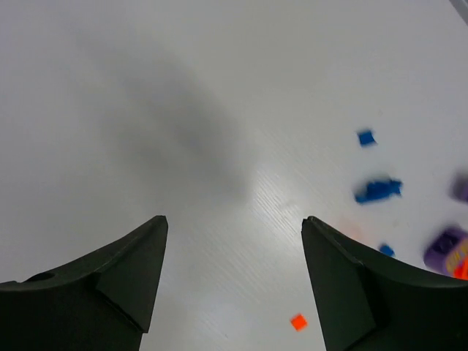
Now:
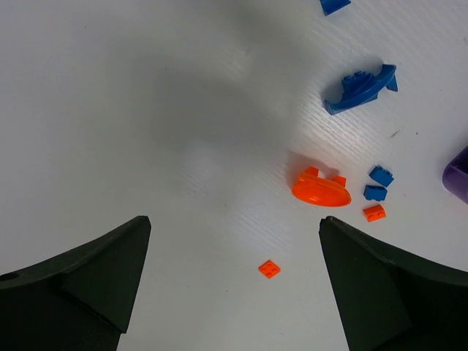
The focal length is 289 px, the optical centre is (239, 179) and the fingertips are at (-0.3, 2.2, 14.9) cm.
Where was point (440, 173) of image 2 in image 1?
[422, 254]
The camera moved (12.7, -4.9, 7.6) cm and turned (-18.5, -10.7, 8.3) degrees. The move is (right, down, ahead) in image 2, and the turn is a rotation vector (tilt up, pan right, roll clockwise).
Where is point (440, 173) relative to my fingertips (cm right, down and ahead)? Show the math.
In image 1: (422, 254)
Lens distortion: small
With the camera's turn undone = (422, 254) rotated by (18.5, 10.7, -8.3) degrees = (508, 128)
Shift in x = 508 − 440 = 68 px
Pixels from centre = 508 − 239 = 269 px
Depth = (focal length × move right − pixels from centre × move ahead) ÷ shift = (289 × 12.7 − 269 × 7.6) ÷ 68 = (3670.3 − 2044.4) ÷ 68 = 1625.9 ÷ 68 = 23.9 cm
Right of the camera ≈ 16.8 cm
Down from the camera ≈ -0.5 cm
From the fingertips = (right, down, depth) − fingertips = (16.8, -0.5, 23.9) − (-0.3, 2.2, 14.9) = (17.1, -2.7, 9.0) cm
Between the fingers? no
